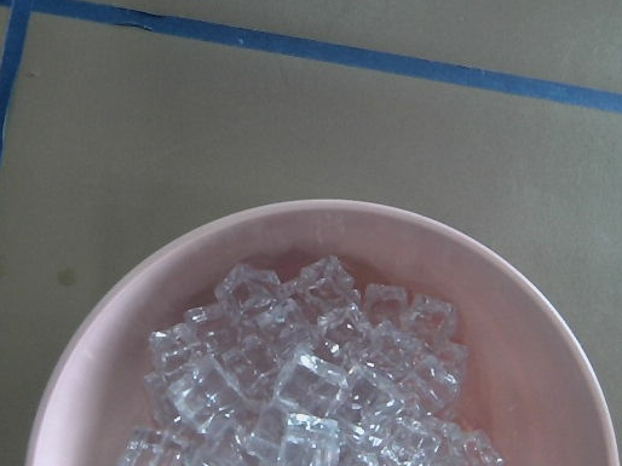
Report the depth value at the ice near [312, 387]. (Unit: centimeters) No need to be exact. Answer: roughly 24 cm
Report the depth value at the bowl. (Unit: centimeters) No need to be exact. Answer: roughly 22 cm
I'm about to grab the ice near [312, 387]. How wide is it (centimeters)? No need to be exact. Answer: roughly 3 cm
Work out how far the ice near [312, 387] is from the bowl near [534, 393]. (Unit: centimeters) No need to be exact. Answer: roughly 9 cm
